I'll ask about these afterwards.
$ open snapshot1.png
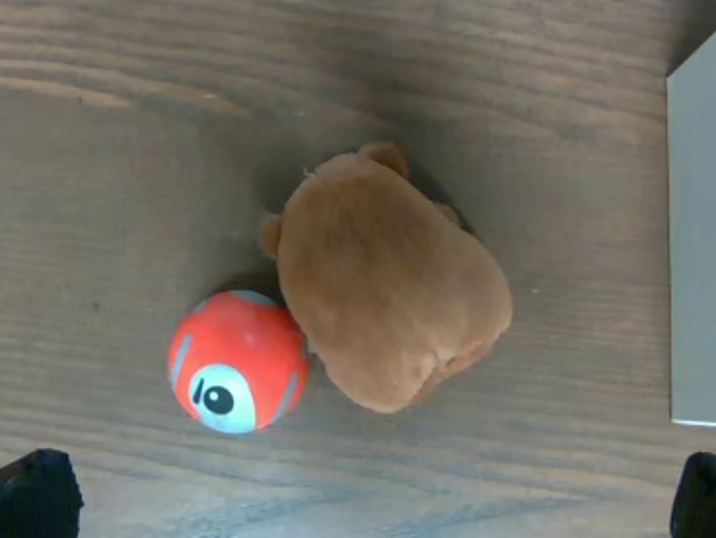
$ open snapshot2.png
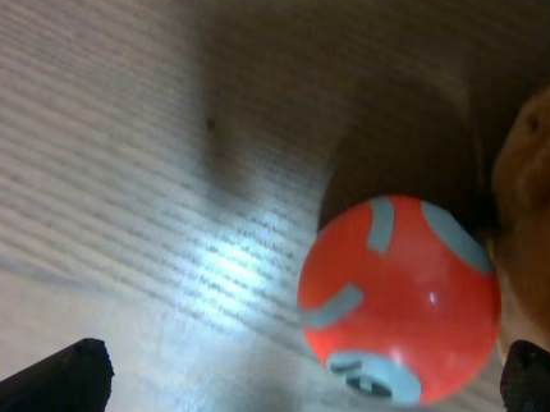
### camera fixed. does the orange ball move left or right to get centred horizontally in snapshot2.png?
left

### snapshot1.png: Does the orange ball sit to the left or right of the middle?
left

